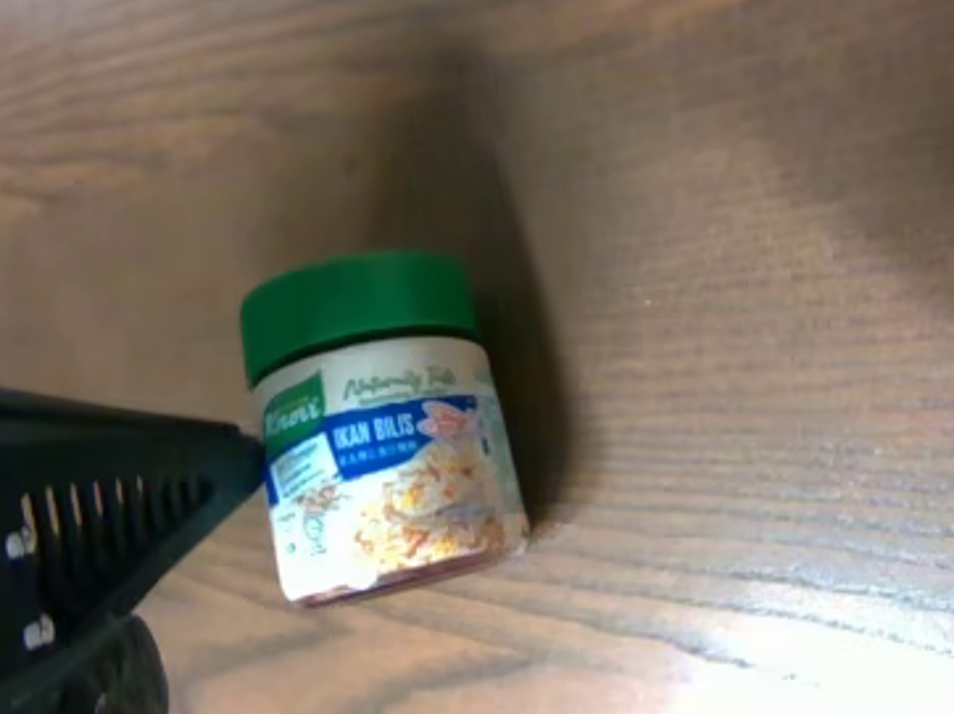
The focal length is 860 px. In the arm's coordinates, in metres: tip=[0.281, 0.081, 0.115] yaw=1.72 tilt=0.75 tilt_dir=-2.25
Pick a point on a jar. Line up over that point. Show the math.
Jar: pixel (407, 520)
Where the gripper would land: (858, 557)
Error right in the image ≈ -0.092 m
Error up in the image ≈ 0.008 m
Image right, in the arm's axes = (cos(yaw), sin(yaw)) = (cos(1.72), sin(1.72)) = (-0.149, 0.989)
Image up, in the arm's axes = (-sin(yaw), cos(yaw)) = (-0.989, -0.149)
Move = error right × image right + error up × image up = -0.092 × (-0.149, 0.989) + 0.008 × (-0.989, -0.149) = (0.006, -0.092) m
Target = tip + move = (0.281, 0.081) + (0.006, -0.092) = (0.287, -0.011) m
Distance to move = √(0.006² + (-0.092)²) = 0.092 m
Lined up before moving (within 0.02 m)? 0.092 ≥ 0.02, so no
